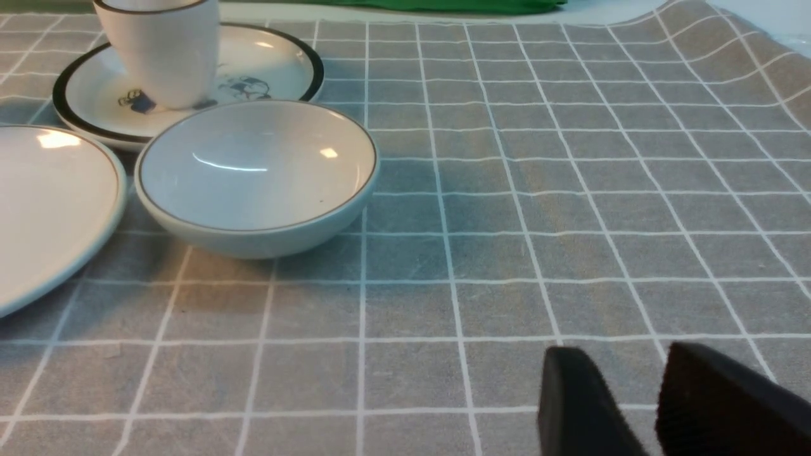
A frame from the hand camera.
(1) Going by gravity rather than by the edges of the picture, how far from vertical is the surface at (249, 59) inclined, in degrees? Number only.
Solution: 79
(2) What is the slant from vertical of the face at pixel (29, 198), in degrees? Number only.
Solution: 87
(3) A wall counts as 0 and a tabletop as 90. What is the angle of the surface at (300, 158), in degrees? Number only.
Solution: 43
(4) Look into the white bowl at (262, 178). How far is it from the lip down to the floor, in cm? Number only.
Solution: 4.0
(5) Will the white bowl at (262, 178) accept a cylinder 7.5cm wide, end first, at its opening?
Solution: Yes
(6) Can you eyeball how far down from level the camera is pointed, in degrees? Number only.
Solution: 41
